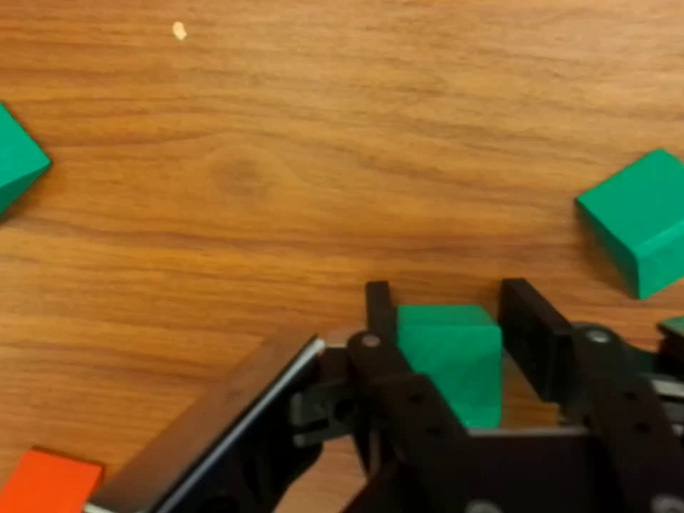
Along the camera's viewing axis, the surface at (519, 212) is 17 centimetres out.
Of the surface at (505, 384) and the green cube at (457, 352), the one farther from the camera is the surface at (505, 384).
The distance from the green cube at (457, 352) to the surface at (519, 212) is 6 centimetres.
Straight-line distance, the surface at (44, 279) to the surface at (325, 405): 13 centimetres.
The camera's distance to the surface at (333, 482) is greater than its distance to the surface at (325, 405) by 7 centimetres.
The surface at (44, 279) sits 20 centimetres from the camera.
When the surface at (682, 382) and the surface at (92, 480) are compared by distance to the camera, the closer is the surface at (682, 382).
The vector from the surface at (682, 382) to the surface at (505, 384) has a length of 7 centimetres.
